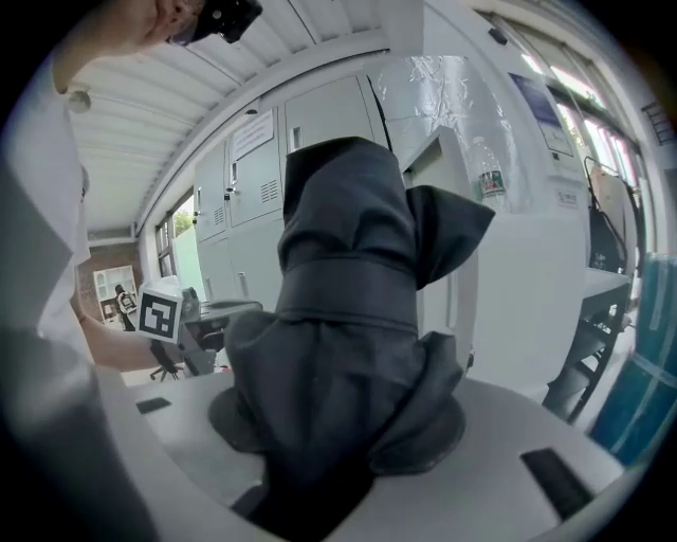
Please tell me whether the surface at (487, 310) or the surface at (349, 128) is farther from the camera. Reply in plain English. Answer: Of the surface at (487, 310) and the surface at (349, 128), the more distant from the viewpoint is the surface at (349, 128).
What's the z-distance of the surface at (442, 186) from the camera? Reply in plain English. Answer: In this image, the depth of the surface at (442, 186) is roughly 161 mm.
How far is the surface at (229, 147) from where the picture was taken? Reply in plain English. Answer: Along the camera's viewing axis, the surface at (229, 147) is 473 mm out.
